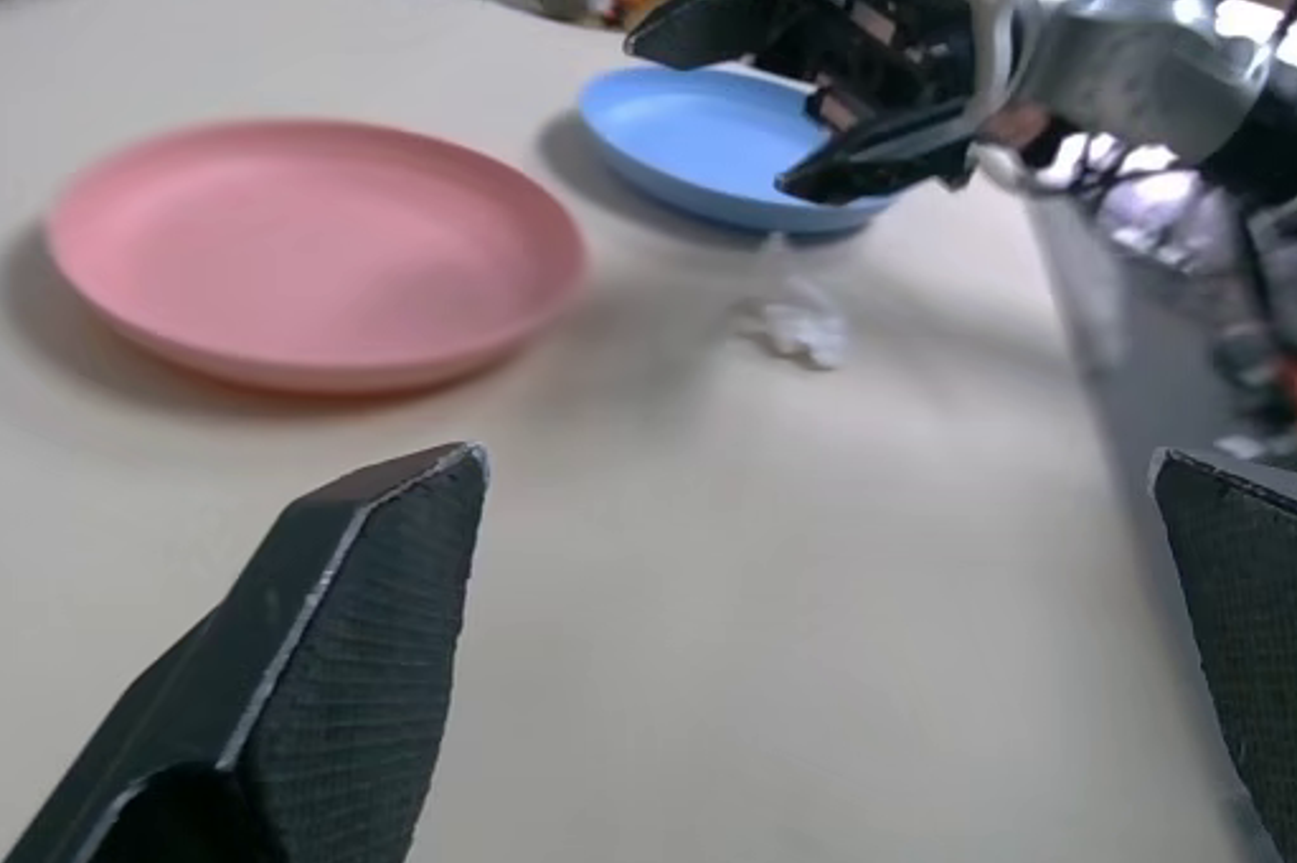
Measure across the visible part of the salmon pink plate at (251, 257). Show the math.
True size ~ 18.4 cm
Edge pixels: (54, 257), (585, 257)
Size in the image = 585 - 54 = 531 px
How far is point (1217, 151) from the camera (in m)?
0.392
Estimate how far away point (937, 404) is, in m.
0.415
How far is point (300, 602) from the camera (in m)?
0.066
